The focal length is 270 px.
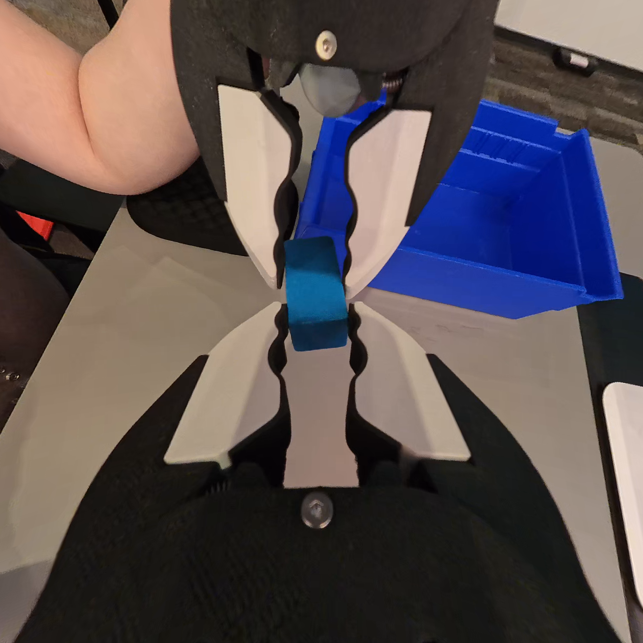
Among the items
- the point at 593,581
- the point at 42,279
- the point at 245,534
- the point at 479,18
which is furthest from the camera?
the point at 42,279

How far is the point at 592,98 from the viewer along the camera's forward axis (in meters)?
1.869

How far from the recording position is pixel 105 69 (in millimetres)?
205

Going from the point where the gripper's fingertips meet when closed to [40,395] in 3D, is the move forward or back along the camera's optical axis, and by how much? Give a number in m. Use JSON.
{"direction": "forward", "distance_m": 0.094}

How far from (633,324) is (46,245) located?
1058 millimetres

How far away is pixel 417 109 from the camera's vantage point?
9.1 centimetres

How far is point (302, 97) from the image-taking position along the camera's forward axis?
1.328ft

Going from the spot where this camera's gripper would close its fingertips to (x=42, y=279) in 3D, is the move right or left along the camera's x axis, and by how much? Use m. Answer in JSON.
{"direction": "left", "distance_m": 0.357}

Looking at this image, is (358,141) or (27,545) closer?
(358,141)

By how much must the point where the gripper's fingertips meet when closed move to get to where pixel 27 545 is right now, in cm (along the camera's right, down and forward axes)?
(-22.4, 17.8, 6.2)

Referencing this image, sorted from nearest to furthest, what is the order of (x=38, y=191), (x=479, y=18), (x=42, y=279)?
1. (x=479, y=18)
2. (x=42, y=279)
3. (x=38, y=191)

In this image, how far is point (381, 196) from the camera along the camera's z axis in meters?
0.109

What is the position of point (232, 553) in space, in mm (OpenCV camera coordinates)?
(-15, 39, 45)

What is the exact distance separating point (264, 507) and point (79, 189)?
0.565 metres

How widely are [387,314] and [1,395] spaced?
411mm

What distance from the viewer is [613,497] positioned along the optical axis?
0.930 ft

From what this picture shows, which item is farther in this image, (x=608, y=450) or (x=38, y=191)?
(x=38, y=191)

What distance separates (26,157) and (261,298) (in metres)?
0.236

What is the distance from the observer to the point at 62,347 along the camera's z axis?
0.832 ft

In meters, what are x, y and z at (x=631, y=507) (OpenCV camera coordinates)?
(0.317, 0.191, 0.276)

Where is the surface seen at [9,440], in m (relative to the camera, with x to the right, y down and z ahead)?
(-0.262, 0.100, 0.226)

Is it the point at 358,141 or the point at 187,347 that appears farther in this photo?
the point at 187,347

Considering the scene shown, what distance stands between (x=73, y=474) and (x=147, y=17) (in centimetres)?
34.7

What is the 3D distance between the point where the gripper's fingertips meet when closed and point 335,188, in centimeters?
27.2

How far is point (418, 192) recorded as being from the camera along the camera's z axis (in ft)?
0.351

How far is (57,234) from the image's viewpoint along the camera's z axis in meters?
1.071

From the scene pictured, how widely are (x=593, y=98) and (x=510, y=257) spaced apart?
2649 millimetres
